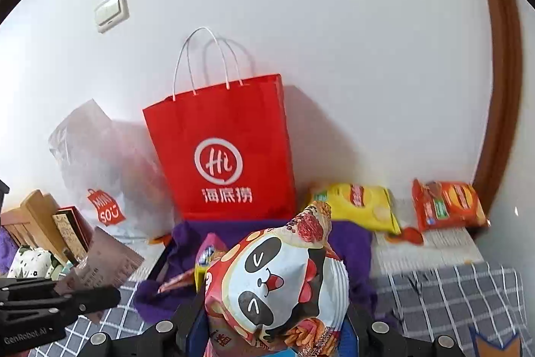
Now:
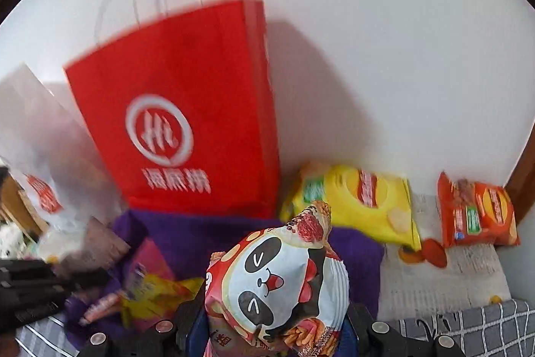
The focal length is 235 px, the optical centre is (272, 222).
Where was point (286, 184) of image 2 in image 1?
[300, 197]
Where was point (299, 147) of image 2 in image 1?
[307, 172]
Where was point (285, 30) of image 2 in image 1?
[294, 92]
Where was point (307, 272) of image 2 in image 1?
moved
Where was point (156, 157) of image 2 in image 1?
[215, 179]
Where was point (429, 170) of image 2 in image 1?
[404, 180]
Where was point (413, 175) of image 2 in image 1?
[392, 184]
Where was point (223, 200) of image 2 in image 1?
[261, 208]
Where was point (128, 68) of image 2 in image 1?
[199, 118]
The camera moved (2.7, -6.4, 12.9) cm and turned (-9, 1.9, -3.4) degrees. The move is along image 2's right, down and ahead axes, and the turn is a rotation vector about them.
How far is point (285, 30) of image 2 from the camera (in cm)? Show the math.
Match in image 1: (294, 92)
Lens distortion: too large to triangulate
Depth ≈ 20.2 cm
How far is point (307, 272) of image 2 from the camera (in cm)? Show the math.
Match in image 1: it moved, so can't triangulate
Depth ≈ 9.4 cm
